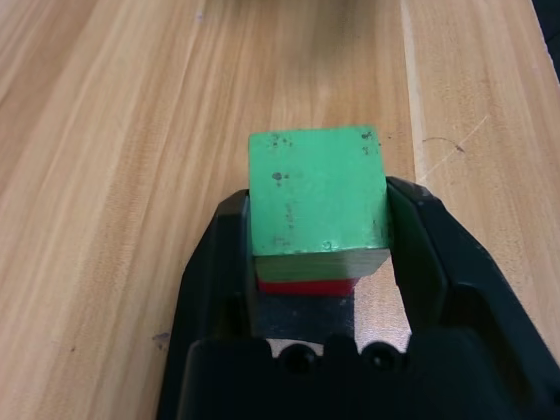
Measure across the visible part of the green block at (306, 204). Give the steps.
Actual span ≈ 3.8 cm
Endpoints: (251, 208), (386, 200)
Apparent span = √((386 − 251)² + (208 − 200)²) = 135 px
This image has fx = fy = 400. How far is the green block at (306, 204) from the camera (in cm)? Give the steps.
Depth = focal length × actual span / apparent span = 400 × 3.8 / 135 = 11.3 cm
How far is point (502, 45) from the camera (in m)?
0.25
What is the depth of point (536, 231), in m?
0.19
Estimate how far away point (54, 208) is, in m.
0.20
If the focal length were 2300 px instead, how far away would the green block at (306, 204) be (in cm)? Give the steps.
Depth = focal length × actual span / apparent span = 2300 × 3.8 / 135 = 64.7 cm
